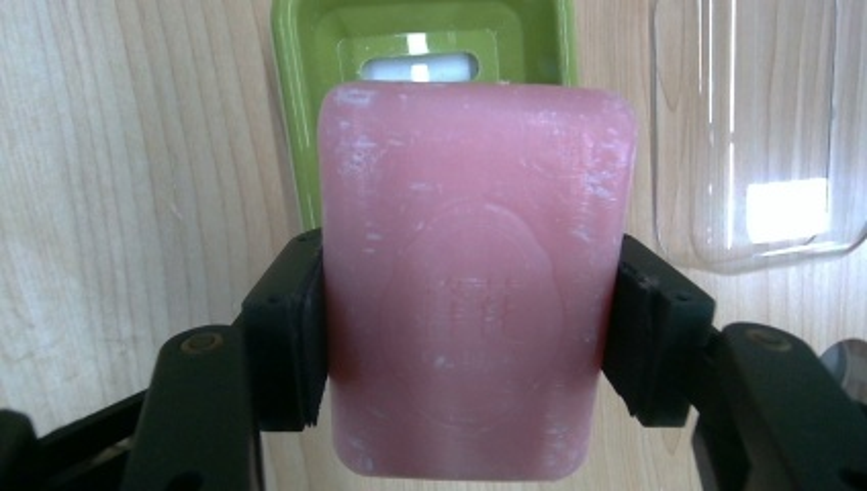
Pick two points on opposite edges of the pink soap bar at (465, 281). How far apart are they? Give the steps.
Real size ≈ 4.8 cm
Opposite edges: (326, 279), (613, 285)
Apparent size = sqrt((613 - 326)^2 + (285 - 279)^2) = 287 px
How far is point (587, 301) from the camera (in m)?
0.074
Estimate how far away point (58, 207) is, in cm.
15.0
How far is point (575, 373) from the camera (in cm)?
7.8
